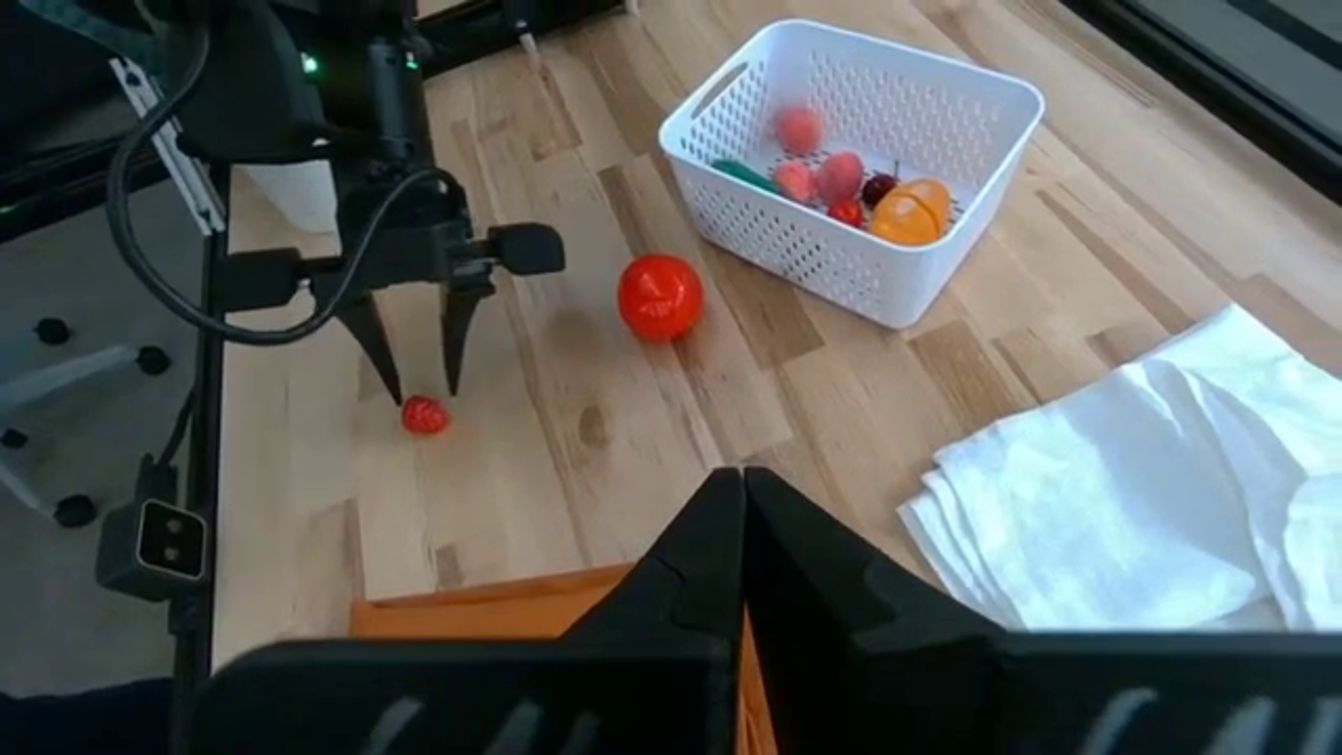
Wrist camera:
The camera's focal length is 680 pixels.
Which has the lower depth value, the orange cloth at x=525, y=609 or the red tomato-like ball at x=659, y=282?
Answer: Checking the orange cloth at x=525, y=609 against the red tomato-like ball at x=659, y=282, the one with less depth is the orange cloth.
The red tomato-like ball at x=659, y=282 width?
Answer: The real-world width of the red tomato-like ball at x=659, y=282 is close to 5.1 centimeters.
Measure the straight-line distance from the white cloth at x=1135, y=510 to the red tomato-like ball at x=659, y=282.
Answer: The Euclidean distance from the white cloth at x=1135, y=510 to the red tomato-like ball at x=659, y=282 measures 28.3 centimeters.
